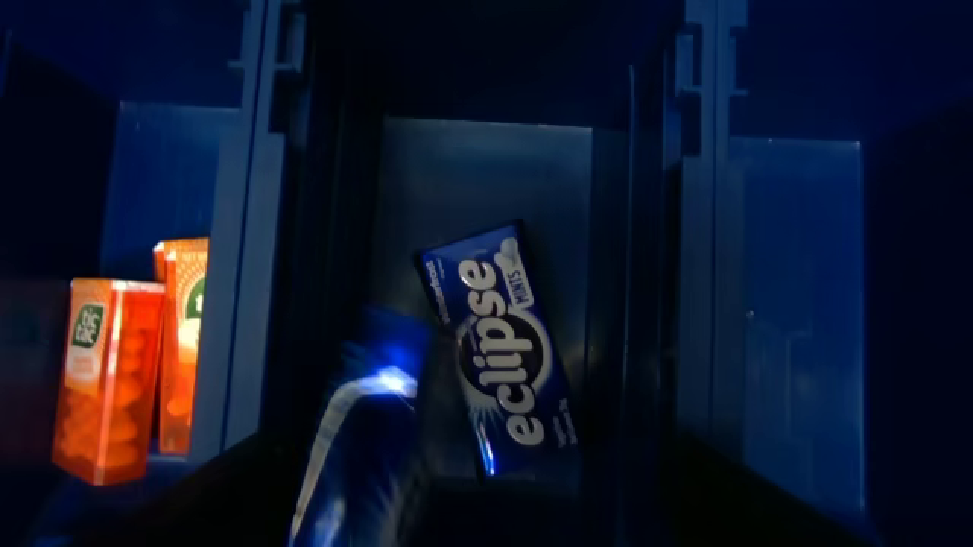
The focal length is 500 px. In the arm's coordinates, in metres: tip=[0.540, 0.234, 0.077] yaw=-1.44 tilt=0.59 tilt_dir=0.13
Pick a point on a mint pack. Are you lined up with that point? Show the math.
Mint pack: pixel (502, 350)
Spot straight below the gripper: (486, 387)
Gap right in the picture ≈ 0.005 m
Gap up in the picture ≈ 0.012 m
Picture right, in the arm's axes = (cos(yaw), sin(yaw)) = (cos(-1.44), sin(-1.44)) = (0.130, -0.991)
Picture up, in the arm's axes = (-sin(yaw), cos(yaw)) = (0.991, 0.130)
Move = gap right × picture right + gap up × picture up = 0.005 × (0.130, -0.991) + 0.012 × (0.991, 0.130) = (0.013, -0.003) m
Goal = tip + move = (0.540, 0.234) + (0.013, -0.003) = (0.553, 0.231) m
Length of the move = √(0.013² + (-0.003)²) = 0.013 m
Lined up (within 0.02 m)? 0.013 < 0.02, so yes
